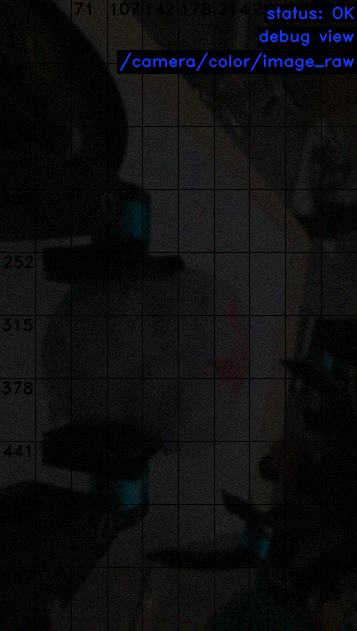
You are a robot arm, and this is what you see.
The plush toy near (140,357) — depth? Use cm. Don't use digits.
Eight centimetres
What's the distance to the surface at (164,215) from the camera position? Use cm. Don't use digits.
Thirty-nine centimetres
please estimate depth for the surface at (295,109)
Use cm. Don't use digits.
One hundred ten centimetres
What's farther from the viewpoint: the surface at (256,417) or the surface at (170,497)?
The surface at (256,417)
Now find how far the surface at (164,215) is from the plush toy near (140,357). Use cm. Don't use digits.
Thirty-three centimetres
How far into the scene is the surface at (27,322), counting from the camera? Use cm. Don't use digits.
Twenty-seven centimetres
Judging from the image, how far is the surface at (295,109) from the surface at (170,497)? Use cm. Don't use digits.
One hundred twenty-four centimetres
